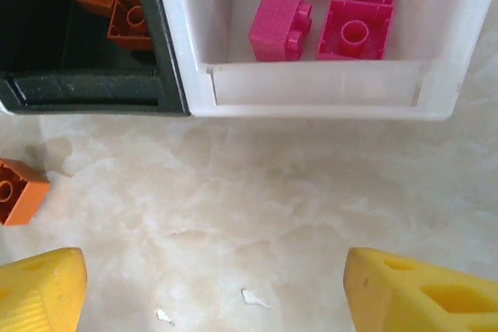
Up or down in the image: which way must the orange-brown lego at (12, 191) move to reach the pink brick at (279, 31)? Up.
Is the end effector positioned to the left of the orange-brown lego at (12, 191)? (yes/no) No.
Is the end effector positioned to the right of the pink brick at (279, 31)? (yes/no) No.
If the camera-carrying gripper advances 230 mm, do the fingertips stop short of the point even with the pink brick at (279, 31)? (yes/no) No.
